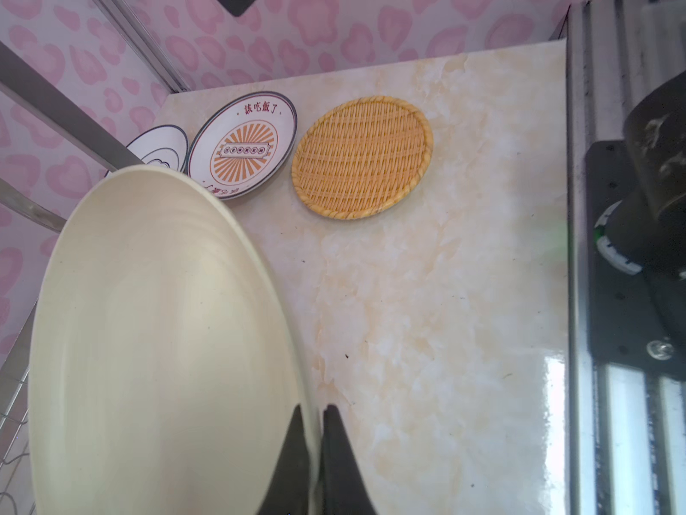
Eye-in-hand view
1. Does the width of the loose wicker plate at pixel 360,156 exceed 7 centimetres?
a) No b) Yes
b
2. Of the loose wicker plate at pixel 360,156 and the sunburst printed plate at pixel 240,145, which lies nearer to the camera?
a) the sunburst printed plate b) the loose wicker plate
b
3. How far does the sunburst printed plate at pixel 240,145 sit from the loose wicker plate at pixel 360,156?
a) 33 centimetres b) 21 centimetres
b
